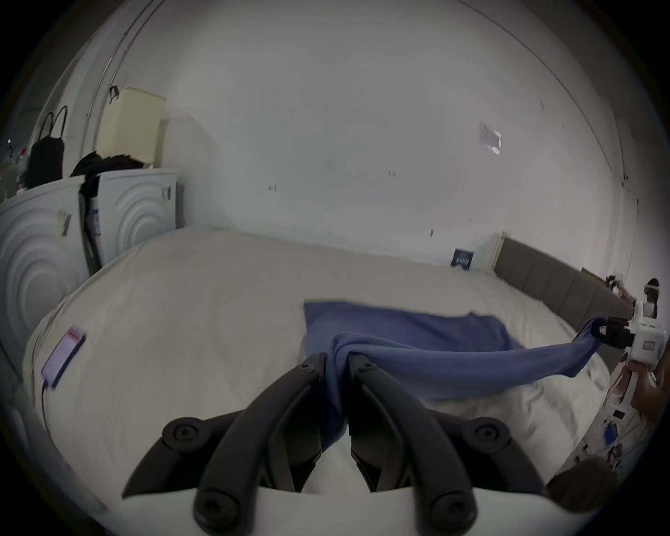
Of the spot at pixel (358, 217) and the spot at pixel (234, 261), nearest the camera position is the spot at pixel (234, 261).
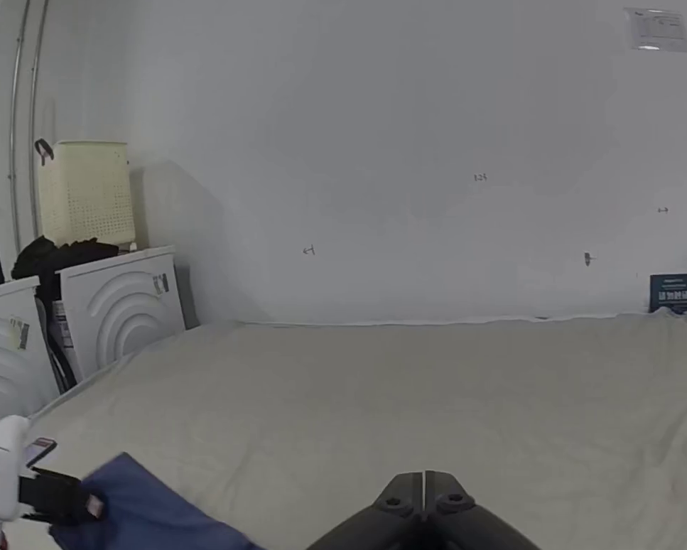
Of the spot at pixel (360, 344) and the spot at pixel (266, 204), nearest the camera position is the spot at pixel (360, 344).
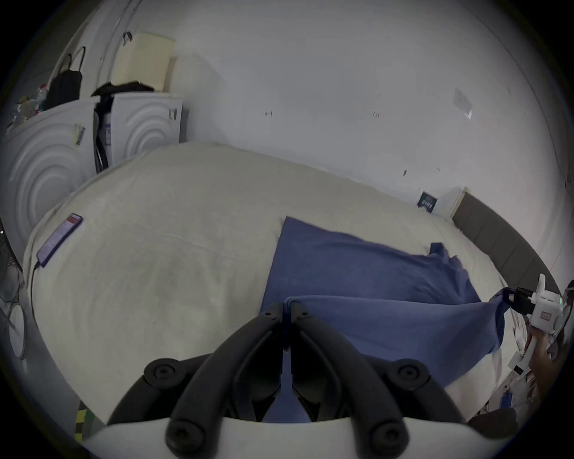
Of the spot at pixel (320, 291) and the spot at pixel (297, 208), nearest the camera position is the spot at pixel (320, 291).
